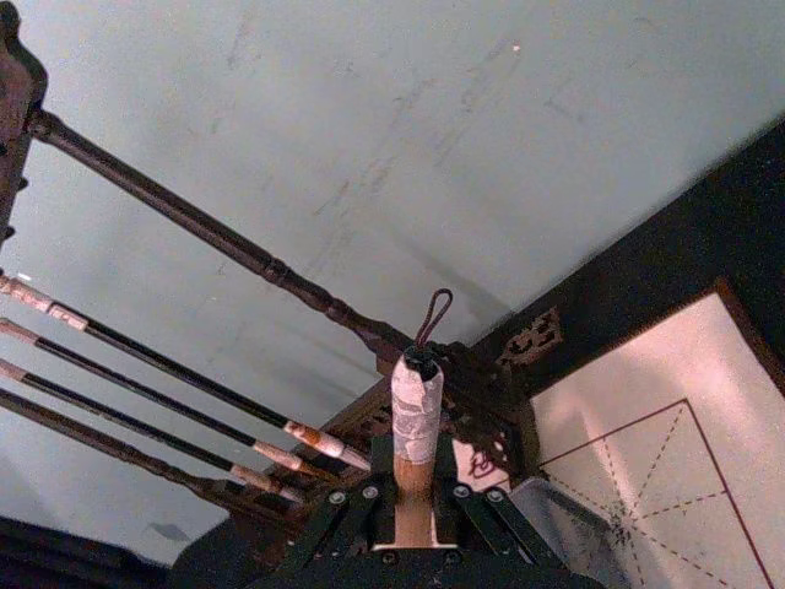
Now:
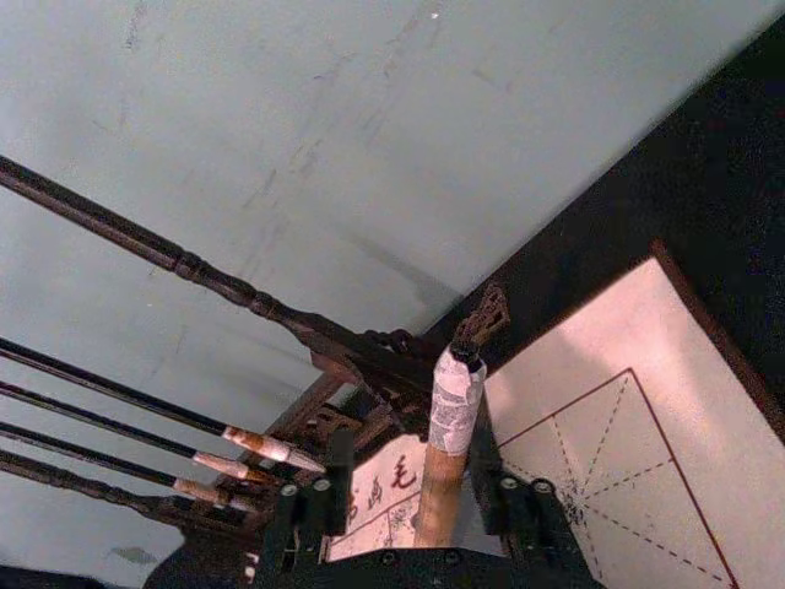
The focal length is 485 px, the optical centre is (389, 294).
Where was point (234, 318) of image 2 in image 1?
[296, 317]
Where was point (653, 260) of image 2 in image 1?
[715, 296]
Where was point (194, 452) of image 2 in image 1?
[254, 441]
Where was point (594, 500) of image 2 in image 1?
[642, 522]
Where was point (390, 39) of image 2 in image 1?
[471, 68]
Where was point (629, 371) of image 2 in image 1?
[685, 401]
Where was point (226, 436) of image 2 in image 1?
[287, 429]
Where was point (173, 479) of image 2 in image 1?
[230, 464]
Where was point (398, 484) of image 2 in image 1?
hidden
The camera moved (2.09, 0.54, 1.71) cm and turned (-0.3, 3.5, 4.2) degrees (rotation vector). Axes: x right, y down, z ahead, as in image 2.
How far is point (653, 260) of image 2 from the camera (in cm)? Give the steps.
Match in image 1: (715, 296)
Lens distortion: small
With the camera's turn undone = (715, 296) rotated by (0.3, -3.5, -4.2) degrees = (673, 272)
Parallax in x = 673 − 653 = 20 px
Pixels from centre = 673 − 389 = 284 px
Depth = (focal length × move right − pixels from centre × move ahead) ÷ parallax = (485 × 2.09 − 284 × 1.71) ÷ 20 = (1013.65 − 485.64) ÷ 20 = 528.01 ÷ 20 = 26.4 cm
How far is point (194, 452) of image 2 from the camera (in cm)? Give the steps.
Match in image 1: (254, 441)
Lens distortion: small
With the camera's turn undone = (254, 441) rotated by (0.3, -3.5, -4.2) degrees = (233, 452)
Parallax in x = 233 − 194 = 39 px
Pixels from centre = 233 − 389 = -156 px
Depth = (focal length × move right − pixels from centre × move ahead) ÷ parallax = (485 × 2.09 − (-156) × 1.71) ÷ 39 = (1013.65 − (-266.76)) ÷ 39 = 1280.41 ÷ 39 = 32.8 cm
